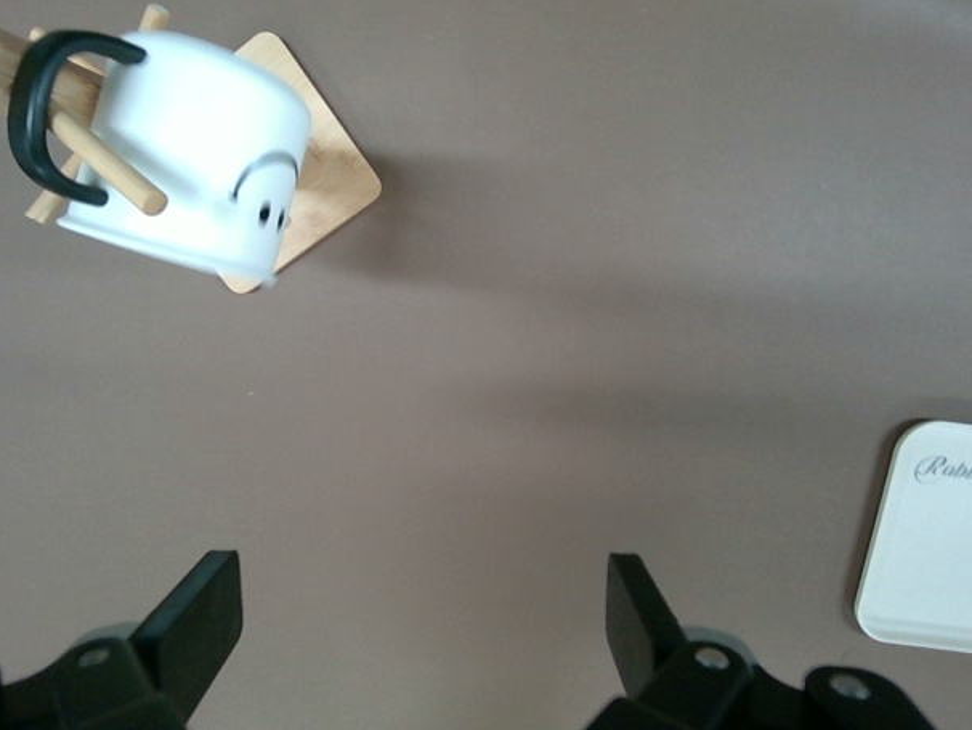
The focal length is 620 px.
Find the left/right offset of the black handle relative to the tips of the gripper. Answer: 5.4 in left
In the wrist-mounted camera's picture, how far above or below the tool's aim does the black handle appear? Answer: 6.4 in up
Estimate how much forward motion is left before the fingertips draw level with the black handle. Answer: About 2.7 in
